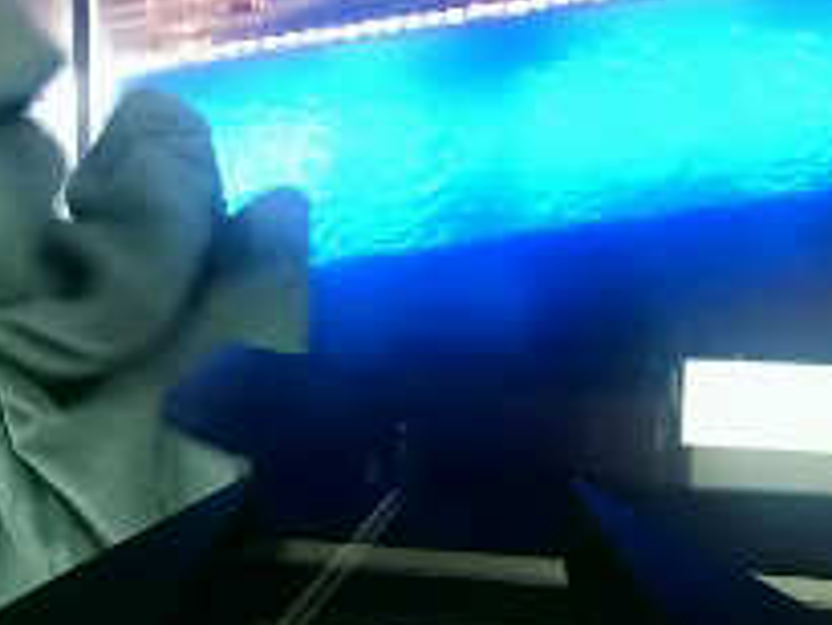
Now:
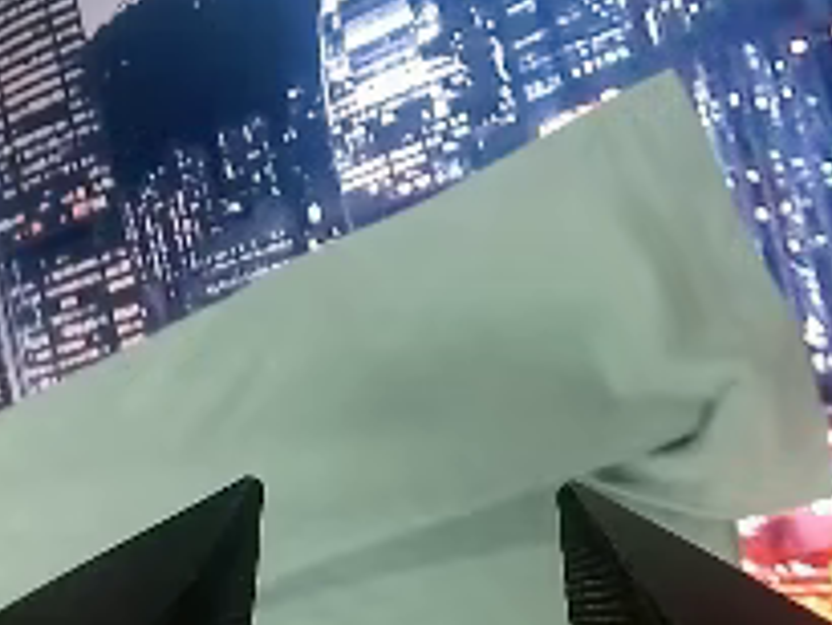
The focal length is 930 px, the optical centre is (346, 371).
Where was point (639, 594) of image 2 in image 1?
on the gripper
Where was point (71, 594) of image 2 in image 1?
on the gripper
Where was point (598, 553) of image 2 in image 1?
on the gripper
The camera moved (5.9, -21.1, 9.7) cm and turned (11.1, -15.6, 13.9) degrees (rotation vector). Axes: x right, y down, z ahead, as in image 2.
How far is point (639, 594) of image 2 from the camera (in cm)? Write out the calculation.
In image 1: it moves with the camera, so can't triangulate
Estimated depth ≈ 13.0 cm
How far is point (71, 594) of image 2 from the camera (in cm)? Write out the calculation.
In image 1: it moves with the camera, so can't triangulate
Estimated depth ≈ 11.6 cm
